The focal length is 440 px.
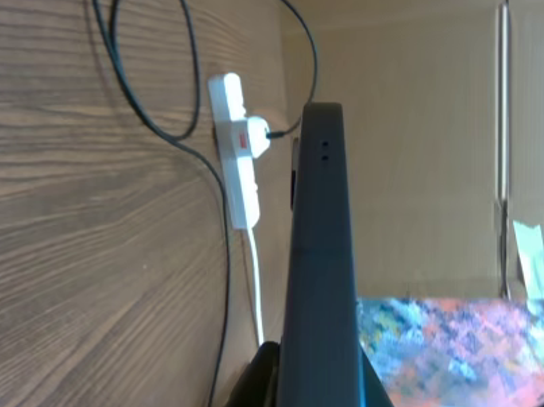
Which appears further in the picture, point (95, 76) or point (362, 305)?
point (362, 305)

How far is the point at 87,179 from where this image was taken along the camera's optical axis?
1.103 feet

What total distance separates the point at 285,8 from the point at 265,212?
0.459 m

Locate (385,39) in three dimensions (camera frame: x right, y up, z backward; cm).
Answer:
(23.6, 34.0, -90.2)

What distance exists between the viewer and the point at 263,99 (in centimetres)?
79.3

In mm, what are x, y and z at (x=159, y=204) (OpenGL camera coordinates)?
(-109, -1, -436)

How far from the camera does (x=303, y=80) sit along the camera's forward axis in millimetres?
958

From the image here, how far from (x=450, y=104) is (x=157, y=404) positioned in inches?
30.92

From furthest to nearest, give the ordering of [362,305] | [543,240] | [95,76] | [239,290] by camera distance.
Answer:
[362,305] → [543,240] → [239,290] → [95,76]

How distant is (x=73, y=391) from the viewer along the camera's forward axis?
30.9 cm

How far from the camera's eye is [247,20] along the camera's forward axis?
72.9 cm

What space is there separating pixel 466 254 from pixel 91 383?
0.839 metres

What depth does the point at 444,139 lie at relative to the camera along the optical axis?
2.987 ft

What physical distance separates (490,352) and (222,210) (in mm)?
788

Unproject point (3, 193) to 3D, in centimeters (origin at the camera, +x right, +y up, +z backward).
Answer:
(-15.8, 0.6, -26.5)

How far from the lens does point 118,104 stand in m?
0.378

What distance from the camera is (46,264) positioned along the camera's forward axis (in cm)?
29.3

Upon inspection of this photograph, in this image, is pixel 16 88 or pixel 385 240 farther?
pixel 385 240

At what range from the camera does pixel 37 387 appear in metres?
0.281

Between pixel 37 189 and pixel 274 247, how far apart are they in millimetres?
558

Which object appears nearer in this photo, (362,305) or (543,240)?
(543,240)

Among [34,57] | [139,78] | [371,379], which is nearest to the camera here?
[371,379]

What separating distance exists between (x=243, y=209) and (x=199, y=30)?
0.234m
